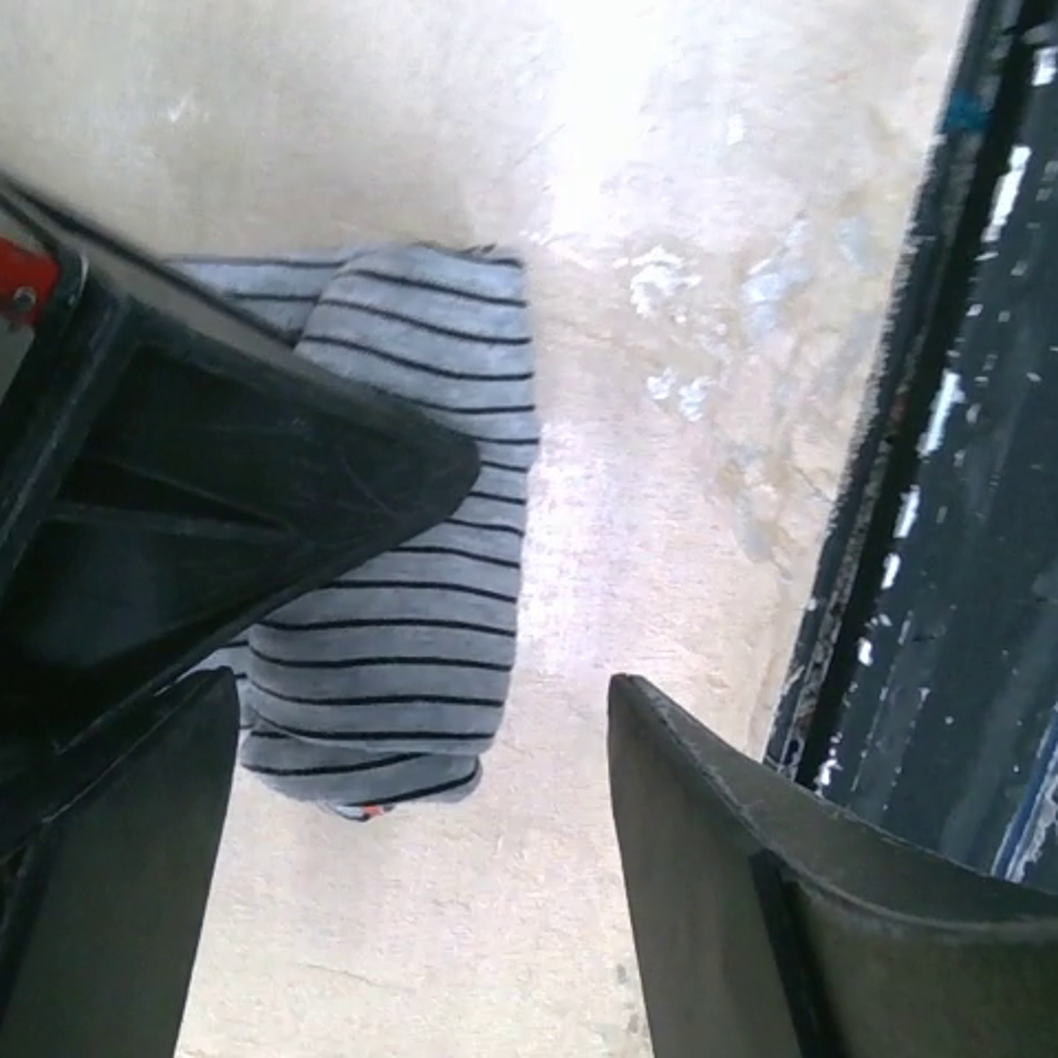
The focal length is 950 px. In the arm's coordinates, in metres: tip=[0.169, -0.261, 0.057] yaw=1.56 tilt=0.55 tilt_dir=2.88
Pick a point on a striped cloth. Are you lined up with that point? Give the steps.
Striped cloth: pixel (373, 666)
Going straight down, the gripper lands at: (407, 640)
Offset right in the image ≈ -0.006 m
Offset up in the image ≈ -0.004 m
Image right, in the arm's axes = (cos(yaw), sin(yaw)) = (cos(1.56), sin(1.56)) = (0.011, 1.000)
Image up, in the arm's axes = (-sin(yaw), cos(yaw)) = (-1.000, 0.011)
Move = offset right × image right + offset up × image up = -0.006 × (0.011, 1.000) + (-0.004) × (-1.000, 0.011) = (0.004, -0.006) m
Target = tip + move = (0.169, -0.261) + (0.004, -0.006) = (0.173, -0.267) m
Distance to move = √(0.004² + (-0.006)²) = 0.007 m
Lined up (within 0.02 m)? 0.007 < 0.02, so yes
